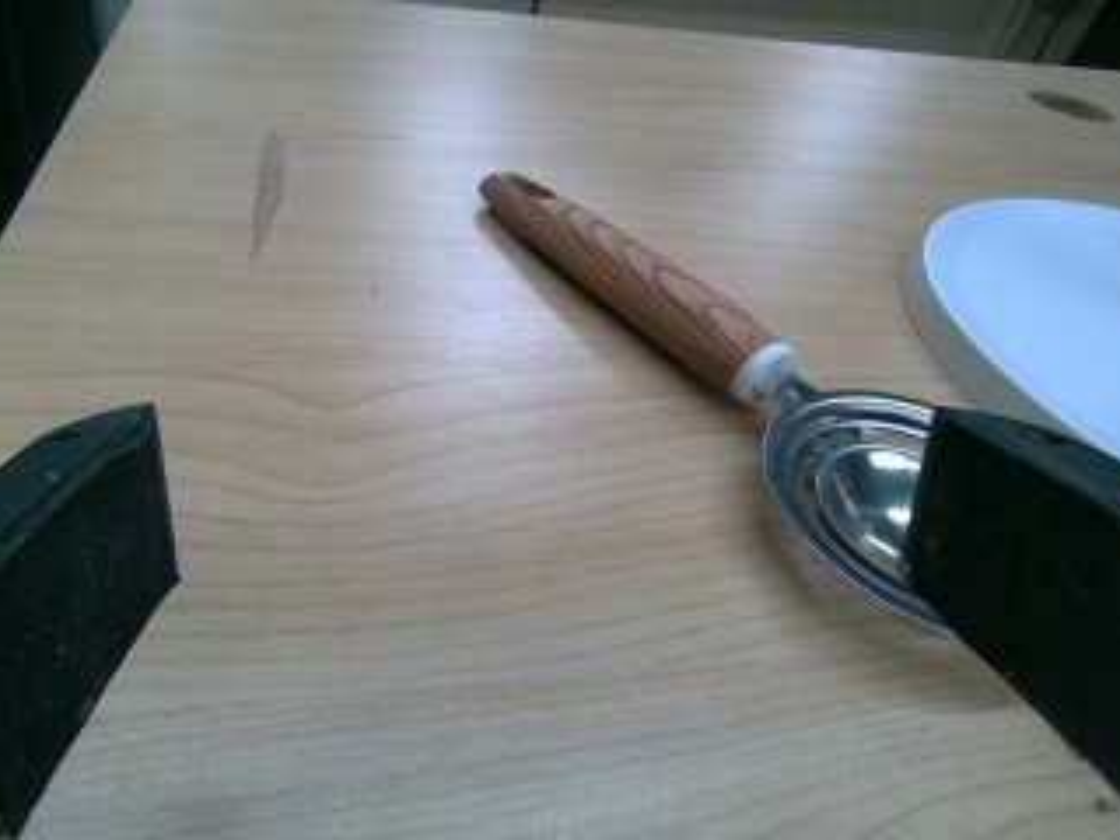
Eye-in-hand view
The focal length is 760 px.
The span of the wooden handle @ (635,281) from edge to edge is 0.018m.
